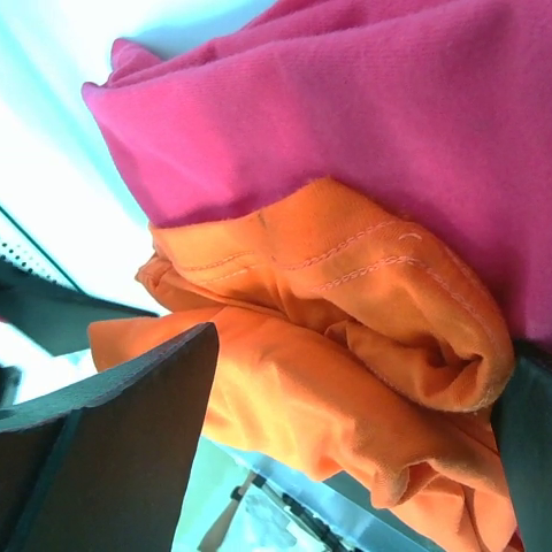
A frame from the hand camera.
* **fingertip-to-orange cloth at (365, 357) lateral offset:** right by 0.8 cm
